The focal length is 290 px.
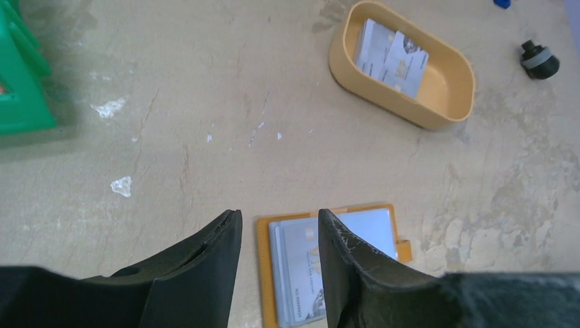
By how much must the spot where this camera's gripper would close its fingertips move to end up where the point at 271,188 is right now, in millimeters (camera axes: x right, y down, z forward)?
(-15, -4, 145)

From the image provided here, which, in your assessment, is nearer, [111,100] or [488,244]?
[111,100]

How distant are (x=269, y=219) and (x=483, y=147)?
1.099ft

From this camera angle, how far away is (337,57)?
0.321 meters

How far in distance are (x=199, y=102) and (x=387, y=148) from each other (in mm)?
220

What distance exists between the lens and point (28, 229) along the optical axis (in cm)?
21.9

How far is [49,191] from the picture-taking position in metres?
0.228

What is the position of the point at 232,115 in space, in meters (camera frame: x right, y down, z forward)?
(-0.061, -0.052, 0.294)

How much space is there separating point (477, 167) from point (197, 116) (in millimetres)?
373

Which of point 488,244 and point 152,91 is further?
point 488,244

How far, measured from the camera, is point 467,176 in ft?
1.300

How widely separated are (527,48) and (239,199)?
1.729 feet

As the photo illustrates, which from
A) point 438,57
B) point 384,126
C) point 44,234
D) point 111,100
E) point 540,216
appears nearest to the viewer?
point 44,234

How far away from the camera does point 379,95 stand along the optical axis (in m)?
0.335

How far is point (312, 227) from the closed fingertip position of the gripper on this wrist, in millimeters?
145

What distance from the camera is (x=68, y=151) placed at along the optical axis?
9.34 inches

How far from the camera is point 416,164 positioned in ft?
1.206

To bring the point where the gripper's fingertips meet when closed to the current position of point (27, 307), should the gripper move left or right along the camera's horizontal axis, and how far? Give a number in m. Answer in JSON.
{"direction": "left", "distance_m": 0.022}

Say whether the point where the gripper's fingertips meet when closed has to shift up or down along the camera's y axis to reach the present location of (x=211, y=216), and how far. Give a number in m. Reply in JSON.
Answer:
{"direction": "down", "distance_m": 0.021}

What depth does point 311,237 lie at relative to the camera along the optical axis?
0.932 ft

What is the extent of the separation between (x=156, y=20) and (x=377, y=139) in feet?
0.879

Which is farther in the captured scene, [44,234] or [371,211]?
[371,211]

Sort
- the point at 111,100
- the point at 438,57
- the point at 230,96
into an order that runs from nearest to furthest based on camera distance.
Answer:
the point at 111,100, the point at 230,96, the point at 438,57

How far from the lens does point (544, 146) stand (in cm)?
47.3

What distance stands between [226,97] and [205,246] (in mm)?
227

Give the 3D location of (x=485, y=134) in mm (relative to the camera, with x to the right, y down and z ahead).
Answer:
(279, -48, 426)

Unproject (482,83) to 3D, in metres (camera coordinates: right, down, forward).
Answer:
(0.289, -0.128, 0.447)
